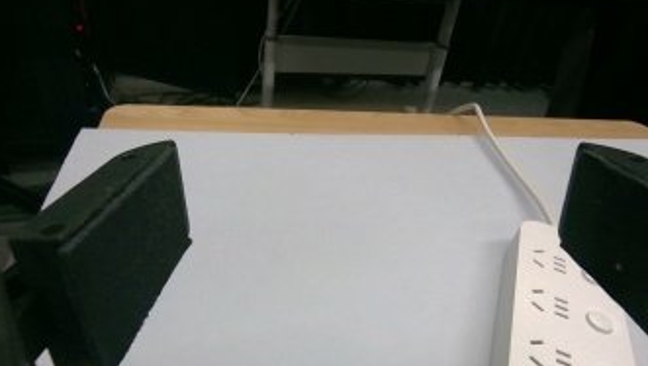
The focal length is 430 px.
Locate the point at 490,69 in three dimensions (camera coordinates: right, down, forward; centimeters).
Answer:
(109.2, -74.5, 273.2)

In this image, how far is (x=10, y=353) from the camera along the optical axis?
0.152ft

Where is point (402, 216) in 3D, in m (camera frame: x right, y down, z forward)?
(0.068, 0.029, 0.366)

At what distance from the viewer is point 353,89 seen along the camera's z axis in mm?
2514

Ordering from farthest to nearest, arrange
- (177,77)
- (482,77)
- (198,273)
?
(482,77)
(177,77)
(198,273)

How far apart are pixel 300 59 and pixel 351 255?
5.766ft

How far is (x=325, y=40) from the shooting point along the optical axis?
1950 millimetres

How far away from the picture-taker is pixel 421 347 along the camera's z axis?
0.847 feet

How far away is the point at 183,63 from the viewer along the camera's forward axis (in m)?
1.932

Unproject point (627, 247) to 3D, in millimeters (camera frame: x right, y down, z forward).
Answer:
(58, 12, 78)

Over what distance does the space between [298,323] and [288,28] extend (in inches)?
82.05

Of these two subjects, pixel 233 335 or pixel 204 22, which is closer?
pixel 233 335

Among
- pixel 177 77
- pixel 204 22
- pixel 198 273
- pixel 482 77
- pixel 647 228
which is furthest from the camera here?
pixel 482 77

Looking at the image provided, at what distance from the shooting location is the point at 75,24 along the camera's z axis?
4.292 ft

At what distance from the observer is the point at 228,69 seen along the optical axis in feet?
6.238

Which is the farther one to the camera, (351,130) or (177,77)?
(177,77)

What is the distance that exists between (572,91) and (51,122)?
188.0 cm

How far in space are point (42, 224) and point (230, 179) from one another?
1.057ft

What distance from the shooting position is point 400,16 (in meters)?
2.131

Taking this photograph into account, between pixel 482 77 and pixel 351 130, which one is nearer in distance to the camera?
pixel 351 130

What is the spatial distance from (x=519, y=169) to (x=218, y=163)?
1.020 ft

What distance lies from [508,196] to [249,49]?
1.697 meters

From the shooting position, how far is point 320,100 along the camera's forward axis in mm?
2311
